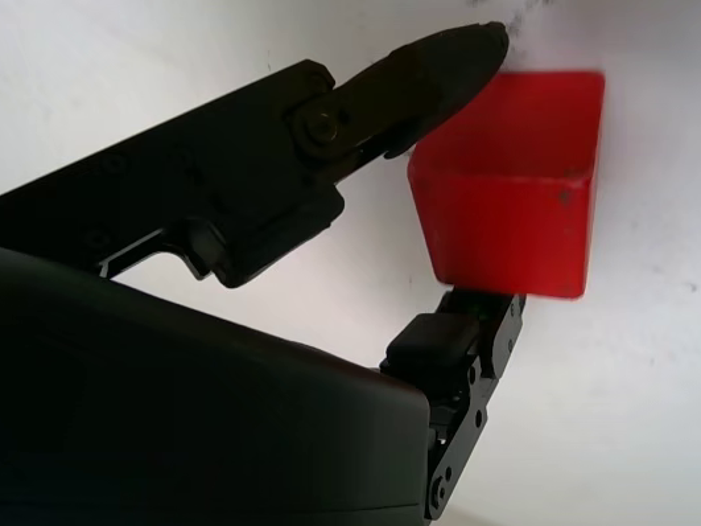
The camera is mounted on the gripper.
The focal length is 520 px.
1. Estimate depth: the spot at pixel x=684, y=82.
5.3 in.
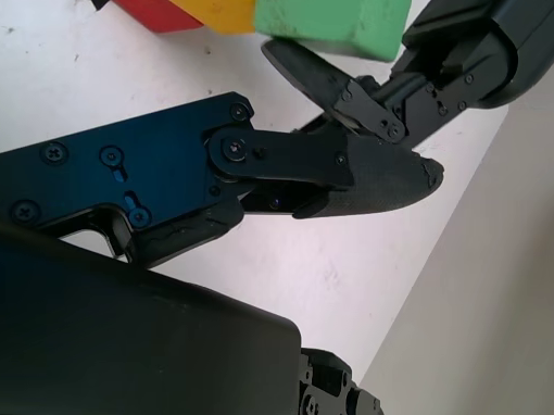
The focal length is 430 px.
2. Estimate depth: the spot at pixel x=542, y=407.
30.0 in.
